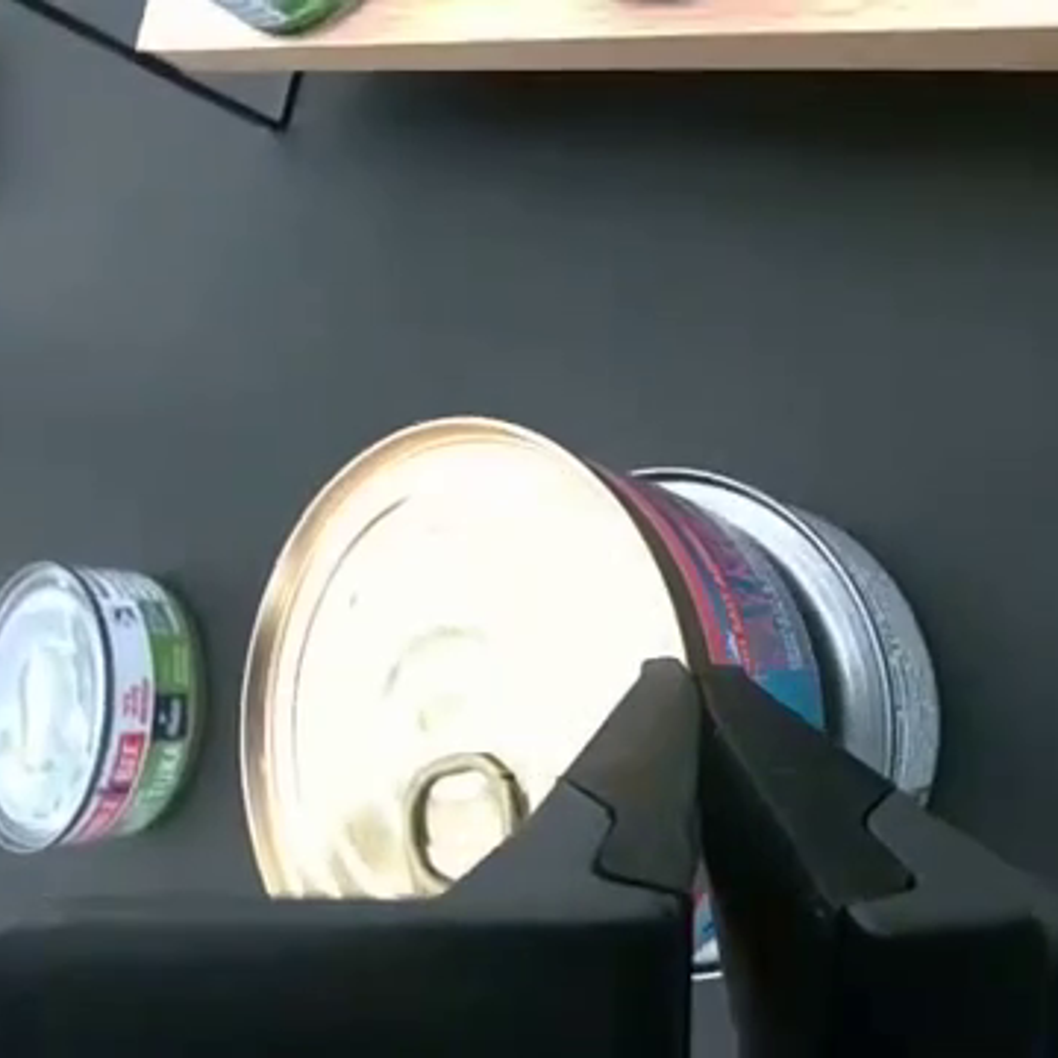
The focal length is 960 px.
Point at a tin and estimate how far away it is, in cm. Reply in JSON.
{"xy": [83, 703], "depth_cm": 27.0}
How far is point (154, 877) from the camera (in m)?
0.29
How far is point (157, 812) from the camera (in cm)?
28.8
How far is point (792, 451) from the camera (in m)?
0.19
